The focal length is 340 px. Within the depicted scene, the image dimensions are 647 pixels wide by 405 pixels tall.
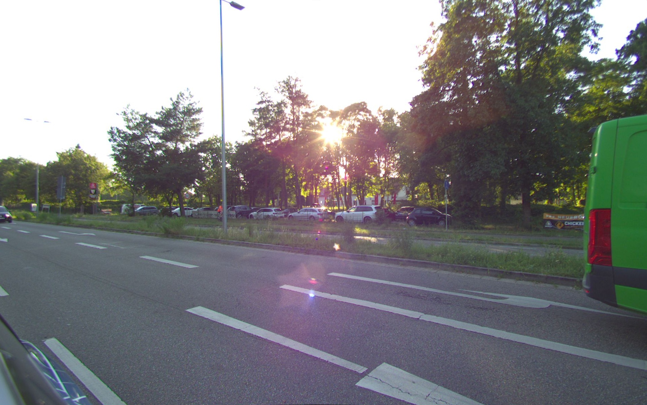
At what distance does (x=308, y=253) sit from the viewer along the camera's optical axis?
32.4 feet

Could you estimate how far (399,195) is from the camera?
257ft

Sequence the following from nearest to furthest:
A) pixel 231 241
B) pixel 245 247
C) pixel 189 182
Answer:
pixel 245 247 < pixel 231 241 < pixel 189 182

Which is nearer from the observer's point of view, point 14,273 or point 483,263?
point 483,263

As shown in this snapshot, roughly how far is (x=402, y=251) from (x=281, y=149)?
42.8 m

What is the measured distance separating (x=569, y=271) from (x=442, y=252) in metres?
2.58

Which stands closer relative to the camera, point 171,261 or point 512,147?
point 171,261

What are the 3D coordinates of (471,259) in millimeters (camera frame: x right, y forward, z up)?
(3385, 7454, -1245)

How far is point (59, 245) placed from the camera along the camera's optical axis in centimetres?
1331

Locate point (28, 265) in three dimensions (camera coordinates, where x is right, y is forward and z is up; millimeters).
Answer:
(-7508, 8703, -1616)

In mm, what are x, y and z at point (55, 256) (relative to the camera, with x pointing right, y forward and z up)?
(-8075, 10322, -1633)

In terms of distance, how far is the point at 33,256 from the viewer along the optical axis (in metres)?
10.4

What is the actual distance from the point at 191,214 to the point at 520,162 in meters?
37.3

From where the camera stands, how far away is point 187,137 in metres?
41.0

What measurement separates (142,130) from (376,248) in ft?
121

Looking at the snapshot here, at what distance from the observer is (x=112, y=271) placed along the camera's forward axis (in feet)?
25.4

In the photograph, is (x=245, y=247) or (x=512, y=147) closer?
(x=245, y=247)

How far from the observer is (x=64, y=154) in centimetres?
6870

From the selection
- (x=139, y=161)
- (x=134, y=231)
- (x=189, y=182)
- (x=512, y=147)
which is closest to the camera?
(x=134, y=231)

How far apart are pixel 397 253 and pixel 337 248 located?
182 cm

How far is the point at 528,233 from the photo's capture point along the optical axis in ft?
65.8

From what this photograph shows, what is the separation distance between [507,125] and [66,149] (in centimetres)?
7941

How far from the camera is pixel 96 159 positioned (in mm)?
74217
